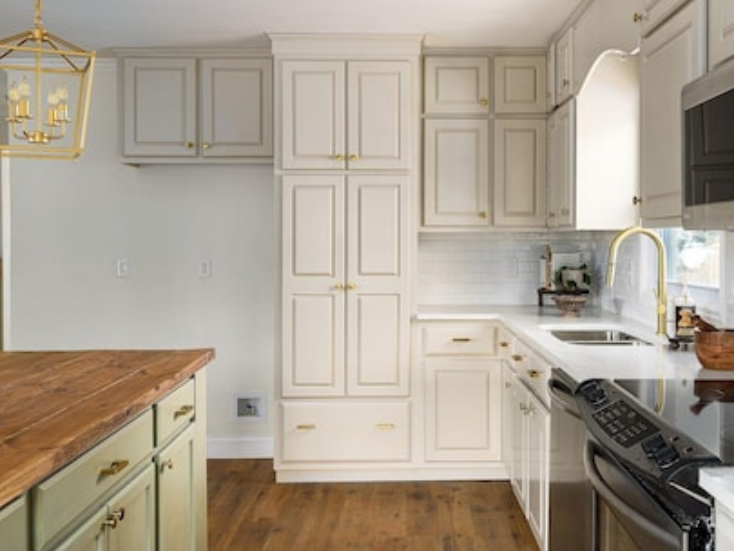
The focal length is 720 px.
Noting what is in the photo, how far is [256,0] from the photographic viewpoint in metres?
3.30

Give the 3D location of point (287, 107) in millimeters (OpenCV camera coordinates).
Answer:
(-422, -897, 3866)

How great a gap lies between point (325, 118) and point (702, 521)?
3022 millimetres

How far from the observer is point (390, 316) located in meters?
3.90

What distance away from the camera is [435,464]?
12.9 feet

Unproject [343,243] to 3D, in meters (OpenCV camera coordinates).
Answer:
(-0.12, -0.17, 3.89)

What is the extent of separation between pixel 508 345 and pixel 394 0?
178cm

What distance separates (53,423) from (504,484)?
277cm

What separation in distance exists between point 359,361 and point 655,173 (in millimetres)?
2064

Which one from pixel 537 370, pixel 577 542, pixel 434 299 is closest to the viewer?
pixel 577 542

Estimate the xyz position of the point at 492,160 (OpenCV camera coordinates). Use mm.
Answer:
(711, -654, 4036)

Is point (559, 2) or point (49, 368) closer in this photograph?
point (49, 368)

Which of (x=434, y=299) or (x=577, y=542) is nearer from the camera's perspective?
(x=577, y=542)

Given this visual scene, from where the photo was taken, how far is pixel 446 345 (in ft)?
12.8

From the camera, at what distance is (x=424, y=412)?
3917 millimetres

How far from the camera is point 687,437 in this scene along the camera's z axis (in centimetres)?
138

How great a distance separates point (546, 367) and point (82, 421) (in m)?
1.67

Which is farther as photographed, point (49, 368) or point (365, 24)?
point (365, 24)

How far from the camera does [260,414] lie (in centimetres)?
455

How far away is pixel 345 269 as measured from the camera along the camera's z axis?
3892 millimetres

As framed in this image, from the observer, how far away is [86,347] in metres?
4.58

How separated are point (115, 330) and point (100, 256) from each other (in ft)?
1.54

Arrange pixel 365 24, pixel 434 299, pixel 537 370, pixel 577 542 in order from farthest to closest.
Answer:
pixel 434 299
pixel 365 24
pixel 537 370
pixel 577 542
